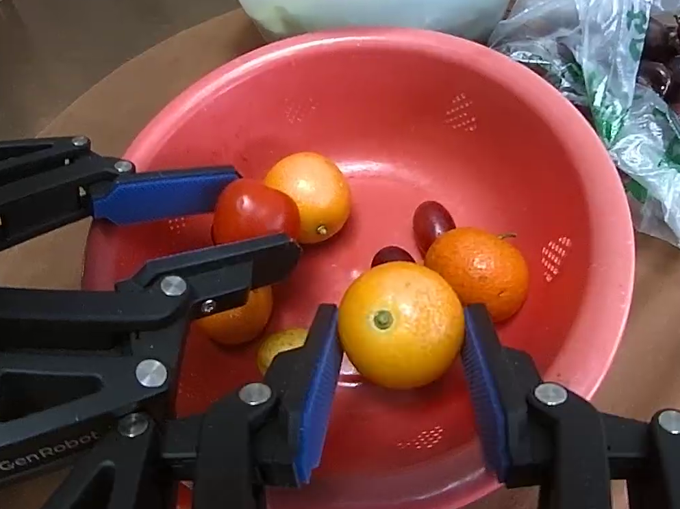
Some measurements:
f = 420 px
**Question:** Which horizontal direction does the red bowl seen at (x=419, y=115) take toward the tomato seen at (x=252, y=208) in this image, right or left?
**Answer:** left

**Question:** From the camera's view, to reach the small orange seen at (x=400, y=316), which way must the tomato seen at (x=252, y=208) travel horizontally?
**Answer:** right

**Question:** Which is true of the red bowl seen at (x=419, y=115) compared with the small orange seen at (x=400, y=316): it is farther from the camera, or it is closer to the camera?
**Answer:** farther

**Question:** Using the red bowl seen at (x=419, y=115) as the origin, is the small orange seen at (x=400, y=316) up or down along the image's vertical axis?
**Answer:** down

